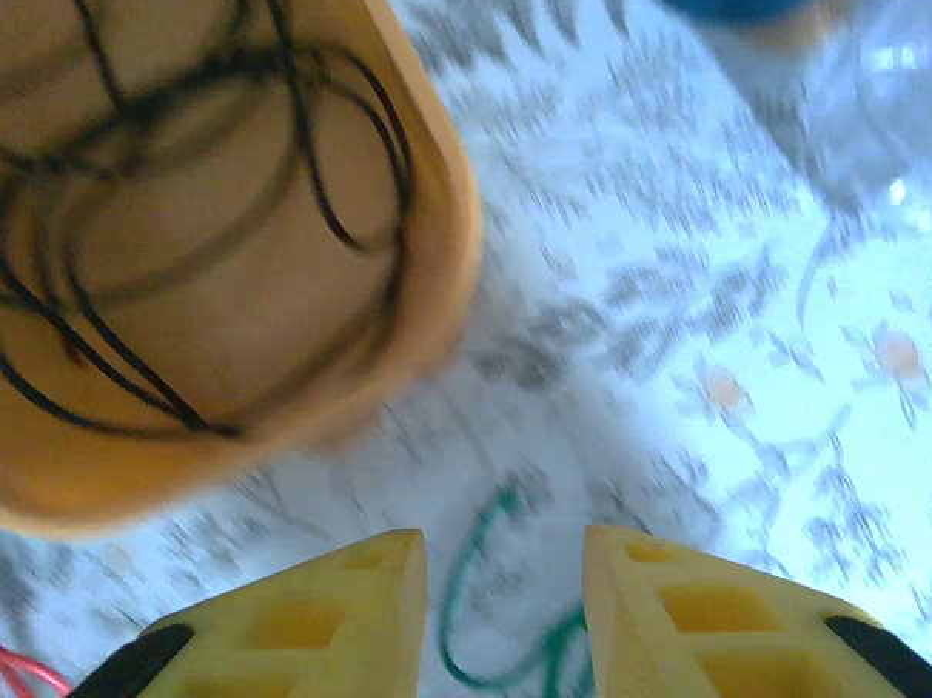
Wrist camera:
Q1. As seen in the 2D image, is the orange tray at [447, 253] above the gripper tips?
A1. Yes.

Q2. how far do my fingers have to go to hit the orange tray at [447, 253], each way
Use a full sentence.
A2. The arm brings its fingertips to the orange tray at [447, 253] by translating the gripper 1.3 cm left, 2.5 cm up and 7.3 cm forward.

